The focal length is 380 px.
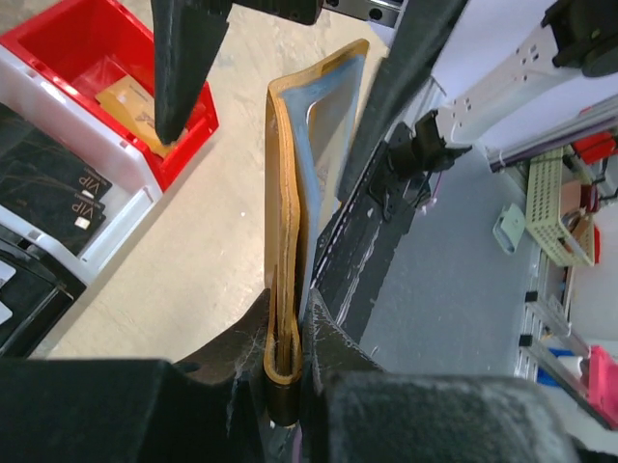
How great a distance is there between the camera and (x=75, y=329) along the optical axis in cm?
36.2

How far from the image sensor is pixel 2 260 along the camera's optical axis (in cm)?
32.6

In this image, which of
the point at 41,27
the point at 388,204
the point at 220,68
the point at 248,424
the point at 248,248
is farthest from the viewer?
the point at 388,204

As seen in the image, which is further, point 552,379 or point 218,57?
point 552,379

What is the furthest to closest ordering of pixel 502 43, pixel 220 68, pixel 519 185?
1. pixel 519 185
2. pixel 502 43
3. pixel 220 68

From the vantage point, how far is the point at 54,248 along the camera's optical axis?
0.302m

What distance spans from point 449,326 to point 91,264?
0.583 metres

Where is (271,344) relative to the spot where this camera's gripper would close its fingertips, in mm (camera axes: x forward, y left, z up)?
(-57, 2, -2)

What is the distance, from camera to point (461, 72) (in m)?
0.822

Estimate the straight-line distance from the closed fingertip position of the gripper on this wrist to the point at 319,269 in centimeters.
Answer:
40.3

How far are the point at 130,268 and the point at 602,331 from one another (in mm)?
3083

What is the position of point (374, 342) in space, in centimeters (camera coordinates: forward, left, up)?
(57.0, -9.2, -16.4)

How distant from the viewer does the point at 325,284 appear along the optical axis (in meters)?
0.548

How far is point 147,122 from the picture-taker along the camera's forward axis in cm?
44.4

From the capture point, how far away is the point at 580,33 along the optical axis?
1.174ft

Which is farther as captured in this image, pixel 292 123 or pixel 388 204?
pixel 388 204

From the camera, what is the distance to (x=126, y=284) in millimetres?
398

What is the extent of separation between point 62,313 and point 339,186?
31.6 centimetres

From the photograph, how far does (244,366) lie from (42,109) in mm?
386

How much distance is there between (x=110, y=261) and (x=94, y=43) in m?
0.248

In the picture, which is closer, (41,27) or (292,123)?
(292,123)

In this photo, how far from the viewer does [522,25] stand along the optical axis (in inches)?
27.65

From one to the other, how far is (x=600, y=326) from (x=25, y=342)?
10.479 feet

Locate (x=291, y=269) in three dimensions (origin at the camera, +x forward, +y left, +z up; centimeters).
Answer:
(10.1, 0.6, -0.9)

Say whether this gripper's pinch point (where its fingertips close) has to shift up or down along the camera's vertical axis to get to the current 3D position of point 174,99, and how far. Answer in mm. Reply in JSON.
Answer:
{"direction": "up", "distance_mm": 74}

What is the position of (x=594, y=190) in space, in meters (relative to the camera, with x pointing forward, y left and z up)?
(1.011, -0.764, 0.121)

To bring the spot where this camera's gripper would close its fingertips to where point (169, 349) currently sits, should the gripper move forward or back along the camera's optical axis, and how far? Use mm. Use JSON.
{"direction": "forward", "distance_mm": 259}
